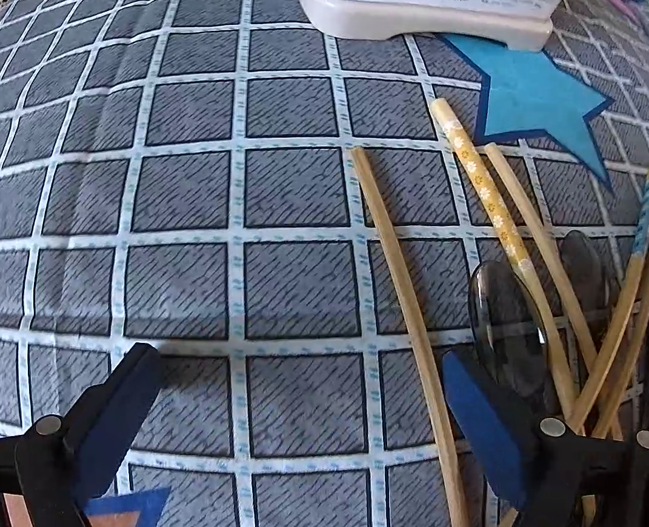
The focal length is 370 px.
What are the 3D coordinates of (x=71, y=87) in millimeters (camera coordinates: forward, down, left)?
(145, -90, 130)

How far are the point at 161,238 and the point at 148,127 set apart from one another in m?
0.054

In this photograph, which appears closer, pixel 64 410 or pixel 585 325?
pixel 64 410

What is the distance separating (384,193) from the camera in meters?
0.138

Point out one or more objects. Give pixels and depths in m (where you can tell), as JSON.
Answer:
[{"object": "grey checked tablecloth", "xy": [188, 207], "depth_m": 0.130}, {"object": "yellow flowered band", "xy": [485, 189]}]

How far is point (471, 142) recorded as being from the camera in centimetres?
14.2

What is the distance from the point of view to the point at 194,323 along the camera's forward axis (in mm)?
118

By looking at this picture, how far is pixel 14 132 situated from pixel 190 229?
0.412 feet

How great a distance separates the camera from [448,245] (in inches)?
5.29

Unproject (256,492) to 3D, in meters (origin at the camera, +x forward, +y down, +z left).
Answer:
(0.104, 0.074, 0.021)

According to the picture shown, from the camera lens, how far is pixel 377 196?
13.7cm

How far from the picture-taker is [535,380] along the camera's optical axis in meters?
0.121

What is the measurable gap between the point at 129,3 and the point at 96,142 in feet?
0.378

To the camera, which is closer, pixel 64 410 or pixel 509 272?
pixel 64 410

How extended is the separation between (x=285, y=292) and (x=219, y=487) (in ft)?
0.230

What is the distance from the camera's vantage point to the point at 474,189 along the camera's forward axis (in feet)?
0.470

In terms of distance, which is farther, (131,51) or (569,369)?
(131,51)

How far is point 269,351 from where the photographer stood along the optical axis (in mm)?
118
